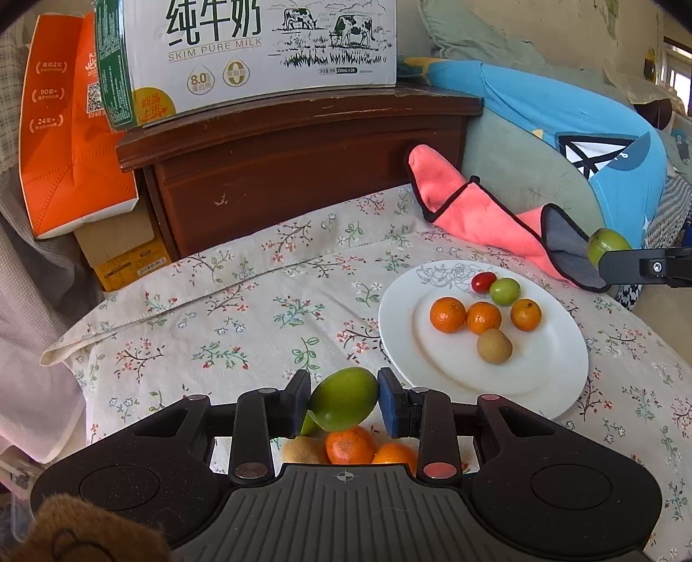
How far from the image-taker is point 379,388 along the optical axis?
0.460ft

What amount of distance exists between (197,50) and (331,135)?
0.20 metres

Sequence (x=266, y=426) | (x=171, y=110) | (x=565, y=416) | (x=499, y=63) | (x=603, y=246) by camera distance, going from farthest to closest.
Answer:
(x=499, y=63), (x=171, y=110), (x=565, y=416), (x=603, y=246), (x=266, y=426)

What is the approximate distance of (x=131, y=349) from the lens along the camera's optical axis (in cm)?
27.3

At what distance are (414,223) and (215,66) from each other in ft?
1.09

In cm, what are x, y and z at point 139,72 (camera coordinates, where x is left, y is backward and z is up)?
(22.5, -22.9, 24.5)

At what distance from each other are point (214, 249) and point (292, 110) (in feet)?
0.57

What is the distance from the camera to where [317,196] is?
395mm

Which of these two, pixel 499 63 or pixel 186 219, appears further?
pixel 499 63

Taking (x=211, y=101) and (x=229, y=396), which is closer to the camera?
(x=229, y=396)

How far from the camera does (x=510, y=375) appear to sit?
9.65 inches

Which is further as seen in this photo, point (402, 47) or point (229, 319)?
point (402, 47)

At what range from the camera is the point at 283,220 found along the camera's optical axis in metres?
0.39

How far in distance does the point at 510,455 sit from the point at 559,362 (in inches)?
9.73

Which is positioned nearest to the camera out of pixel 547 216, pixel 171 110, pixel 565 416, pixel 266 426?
pixel 266 426

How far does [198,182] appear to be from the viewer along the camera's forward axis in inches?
12.11

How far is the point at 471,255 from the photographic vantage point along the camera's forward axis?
39.3 centimetres

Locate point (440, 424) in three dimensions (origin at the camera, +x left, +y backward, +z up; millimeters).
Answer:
(-25, -81, -34)

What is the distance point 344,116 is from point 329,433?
0.32 meters

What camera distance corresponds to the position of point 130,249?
1.352ft

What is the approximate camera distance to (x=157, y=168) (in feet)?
0.91

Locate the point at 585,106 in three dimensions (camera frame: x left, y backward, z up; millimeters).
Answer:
(-307, -273, 248)

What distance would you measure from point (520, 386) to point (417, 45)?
78.1cm
